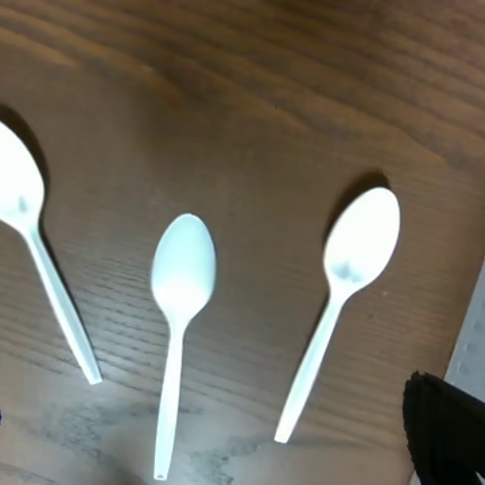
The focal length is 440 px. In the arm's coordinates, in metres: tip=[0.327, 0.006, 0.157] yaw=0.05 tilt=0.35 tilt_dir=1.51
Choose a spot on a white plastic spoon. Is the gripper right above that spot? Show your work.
White plastic spoon: at (183, 263)
Going straight down, the gripper lands at: (181, 271)
Offset right in the image: about 0.001 m
Offset up in the image: about 0.005 m
Image right, in the arm's axes = (cos(yaw), sin(yaw)) = (cos(0.05), sin(0.05)) = (0.999, 0.050)
Image up, in the arm's axes = (-sin(yaw), cos(yaw)) = (-0.050, 0.999)
Move = offset right * image right + offset up * image up = 0.001 * (0.999, 0.050) + 0.005 * (-0.050, 0.999) = (0.001, 0.005) m
Goal = tip + move = (0.327, 0.006) + (0.001, 0.005) = (0.328, 0.011) m
Distance to move = sqrt(0.001^2 + 0.005^2) = 0.005 m
Lined up (within 0.02 m)? 0.005 < 0.02, so yes
